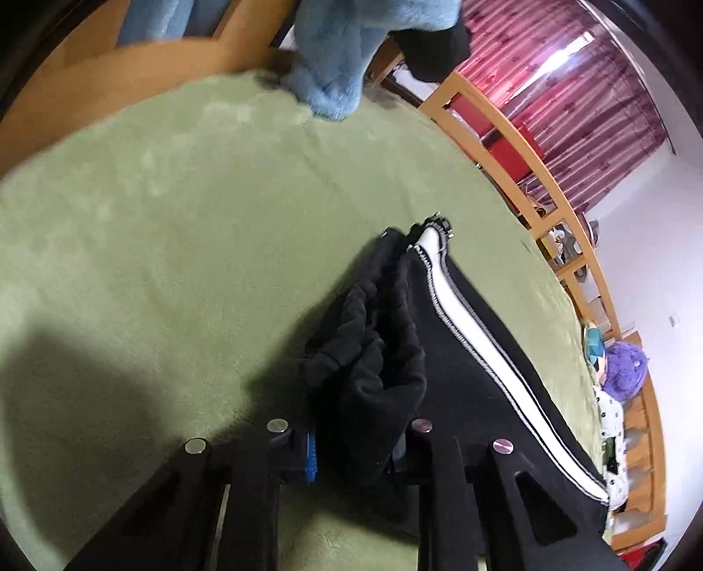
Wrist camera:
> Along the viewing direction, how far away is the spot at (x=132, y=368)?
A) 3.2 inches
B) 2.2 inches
A) 3.2 inches
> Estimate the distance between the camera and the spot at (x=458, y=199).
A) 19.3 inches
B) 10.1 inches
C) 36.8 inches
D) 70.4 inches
A) 19.3 inches
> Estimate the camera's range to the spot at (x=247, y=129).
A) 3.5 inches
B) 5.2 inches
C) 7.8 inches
C) 7.8 inches
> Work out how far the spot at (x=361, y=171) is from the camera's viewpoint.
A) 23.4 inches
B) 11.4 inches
B) 11.4 inches
